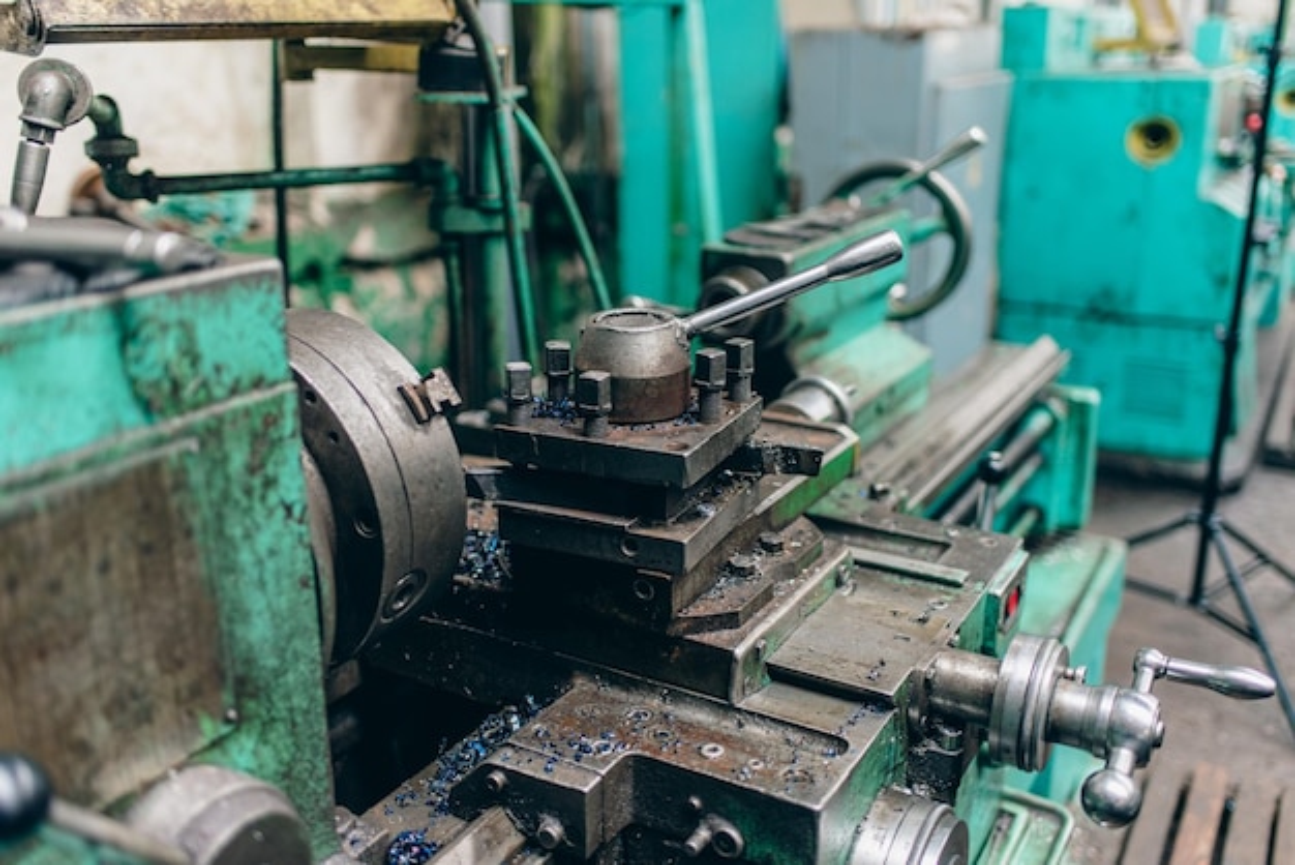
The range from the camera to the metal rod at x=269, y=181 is 1.93 m.
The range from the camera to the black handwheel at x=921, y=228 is 2.30 m.
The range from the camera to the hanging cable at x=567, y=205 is 2.09 m.
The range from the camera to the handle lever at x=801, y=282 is 1.49 m.
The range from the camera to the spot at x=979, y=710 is 1.49 m.
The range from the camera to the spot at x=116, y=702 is 1.19 m.
